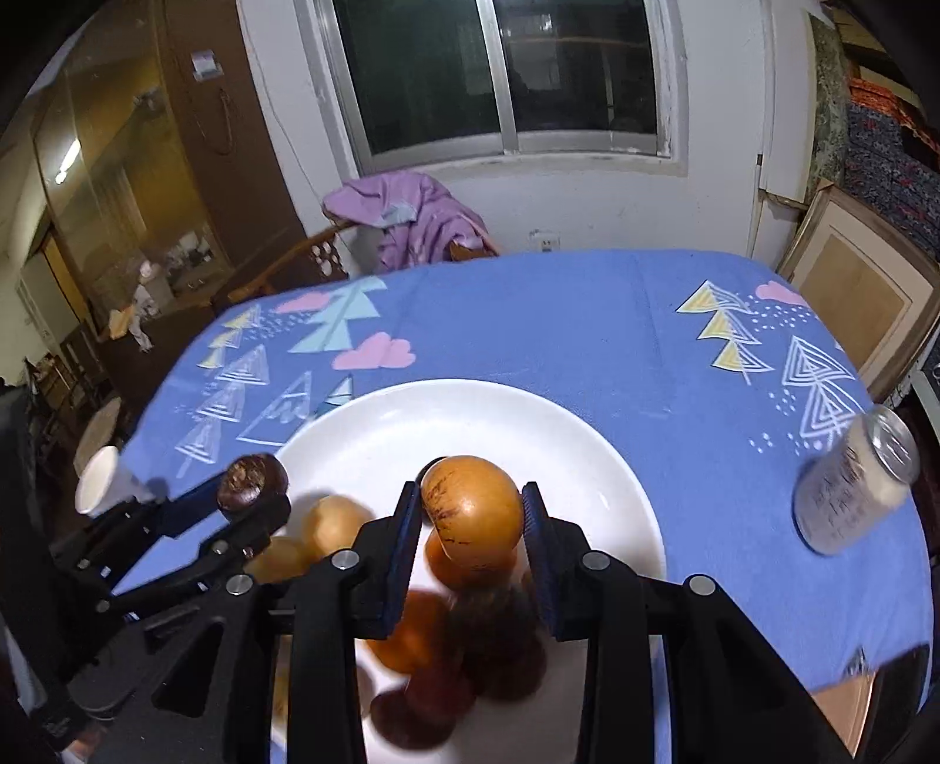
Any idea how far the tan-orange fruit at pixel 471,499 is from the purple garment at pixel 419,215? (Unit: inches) 34.7 inches
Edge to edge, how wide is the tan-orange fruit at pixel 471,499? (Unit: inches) 1.2 inches
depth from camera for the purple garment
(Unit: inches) 32.5 inches
